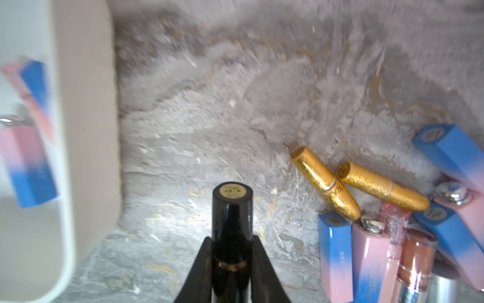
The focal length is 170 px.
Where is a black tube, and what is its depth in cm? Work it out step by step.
Location: (232, 194)
Edge pixels: (213, 242), (250, 242)
Span in pixels = 250 - 213 = 37 px
Real span ~ 1.8 cm
Depth = focal length * real span / span in pixels = 170 * 1.8 / 37 = 8.3 cm
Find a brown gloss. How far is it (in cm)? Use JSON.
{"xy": [421, 241], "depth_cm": 14.4}
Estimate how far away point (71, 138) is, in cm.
10.3
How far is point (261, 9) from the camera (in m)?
0.143
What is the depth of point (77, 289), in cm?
19.7
